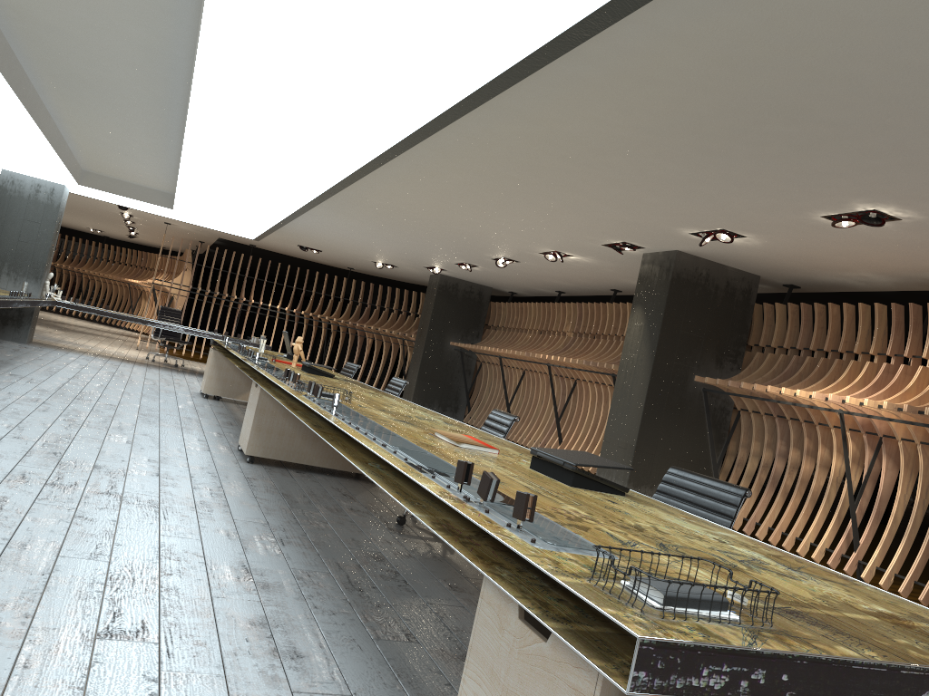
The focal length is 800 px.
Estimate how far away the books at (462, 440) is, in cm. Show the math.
Edge pixels: (434, 434), (499, 450)
Real span ~ 30.6 cm
Span in pixels = sqrt((499 - 434)**2 + (450 - 434)**2) = 67 px
Depth = focal length * real span / span in pixels = 800 * 30.6 / 67 = 365.4 cm
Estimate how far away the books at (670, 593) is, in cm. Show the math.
Edge pixels: (623, 585), (728, 600)
Real span ~ 19.3 cm
Span in pixels = sqrt((728 - 623)**2 + (600 - 585)**2) = 106 px
Depth = focal length * real span / span in pixels = 800 * 19.3 / 106 = 145.7 cm
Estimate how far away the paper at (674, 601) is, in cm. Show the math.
Edge pixels: (625, 591), (737, 614)
Real span ~ 20.9 cm
Span in pixels = sqrt((737 - 625)**2 + (614 - 591)**2) = 114 px
Depth = focal length * real span / span in pixels = 800 * 20.9 / 114 = 146.7 cm
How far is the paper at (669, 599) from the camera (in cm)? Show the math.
Edge pixels: (625, 589), (728, 602)
Real span ~ 18.9 cm
Span in pixels = sqrt((728 - 625)**2 + (602 - 589)**2) = 104 px
Depth = focal length * real span / span in pixels = 800 * 18.9 / 104 = 145.4 cm
